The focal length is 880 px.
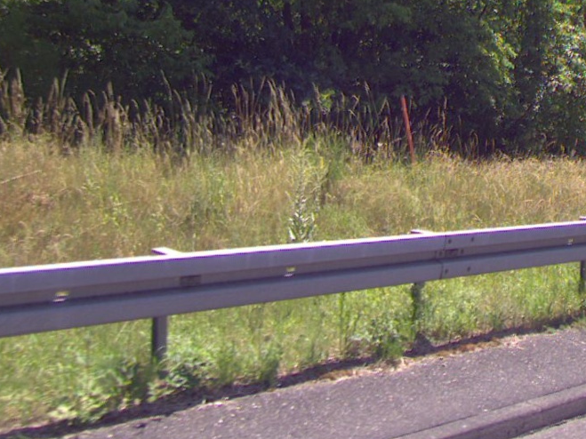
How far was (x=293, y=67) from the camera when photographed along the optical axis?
13818 millimetres

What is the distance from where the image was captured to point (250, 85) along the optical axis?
13.3 metres

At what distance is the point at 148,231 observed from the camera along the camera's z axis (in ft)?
26.8

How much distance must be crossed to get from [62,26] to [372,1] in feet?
16.9

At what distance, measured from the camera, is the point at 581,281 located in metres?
7.28

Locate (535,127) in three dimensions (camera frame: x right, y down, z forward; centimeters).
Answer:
(509, -185, 1802)

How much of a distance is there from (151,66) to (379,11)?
12.4 ft

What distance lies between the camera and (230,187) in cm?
939

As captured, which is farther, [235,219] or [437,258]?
[235,219]

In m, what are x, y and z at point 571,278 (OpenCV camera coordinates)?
(2.25, 0.46, 7.01)

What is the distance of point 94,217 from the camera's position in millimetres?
8305

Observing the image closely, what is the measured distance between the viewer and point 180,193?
363 inches

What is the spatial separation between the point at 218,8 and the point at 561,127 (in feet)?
28.0

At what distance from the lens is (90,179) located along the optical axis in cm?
889

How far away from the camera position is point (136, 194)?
30.3 ft

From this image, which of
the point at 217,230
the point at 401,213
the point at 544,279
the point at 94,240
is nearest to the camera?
the point at 544,279

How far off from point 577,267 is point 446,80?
35.9 feet

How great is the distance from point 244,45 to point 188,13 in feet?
4.24

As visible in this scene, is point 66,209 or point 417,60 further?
point 417,60

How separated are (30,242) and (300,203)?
3.01 meters

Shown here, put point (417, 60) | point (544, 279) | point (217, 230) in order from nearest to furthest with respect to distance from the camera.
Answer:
point (544, 279)
point (217, 230)
point (417, 60)

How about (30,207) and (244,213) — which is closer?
(30,207)

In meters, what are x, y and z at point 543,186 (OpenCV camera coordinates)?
(3.65, -0.46, 12.57)
